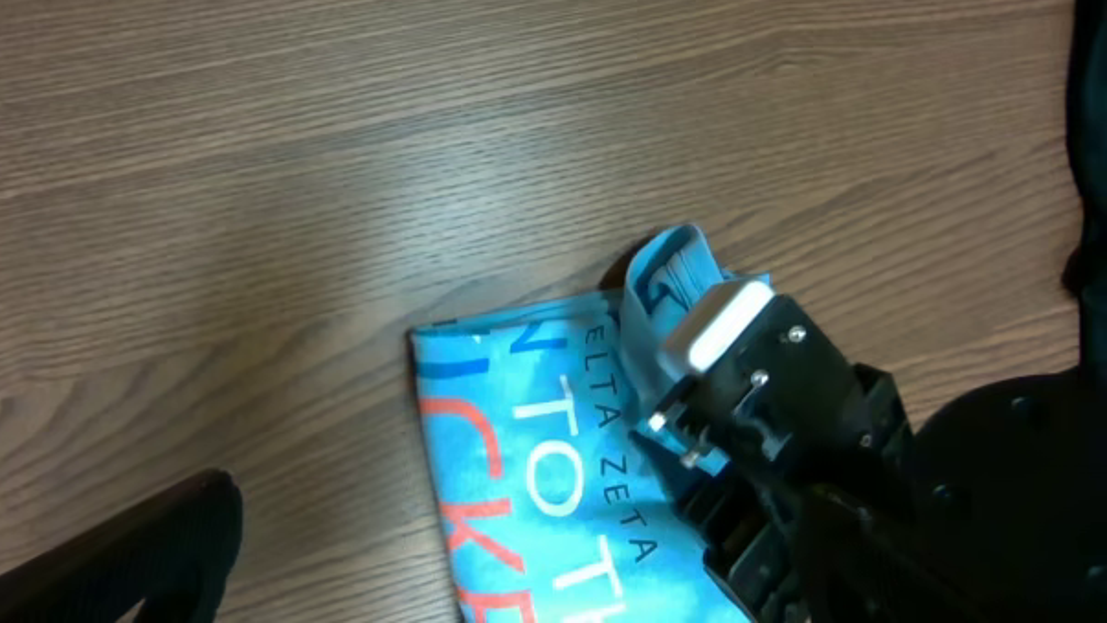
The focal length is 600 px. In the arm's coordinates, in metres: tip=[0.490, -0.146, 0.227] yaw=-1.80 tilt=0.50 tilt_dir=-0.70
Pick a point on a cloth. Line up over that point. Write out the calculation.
Cloth: pixel (575, 546)
Where the gripper would land: (417, 351)
Gap right in the picture ≈ 0.080 m
Gap up in the picture ≈ -0.102 m
Picture right, in the arm's axes = (cos(yaw), sin(yaw)) = (cos(-1.80), sin(-1.80)) = (-0.227, -0.974)
Picture up, in the arm's axes = (-sin(yaw), cos(yaw)) = (0.974, -0.227)
Move = gap right × picture right + gap up × picture up = 0.080 × (-0.227, -0.974) + (-0.102) × (0.974, -0.227) = (-0.118, -0.055) m
Target = tip + move = (0.490, -0.146) + (-0.118, -0.055) = (0.372, -0.201) m
Length of the move = √((-0.118)² + (-0.055)²) = 0.130 m
Lined up to begin with (within 0.02 m)? 0.130 ≥ 0.02, so no
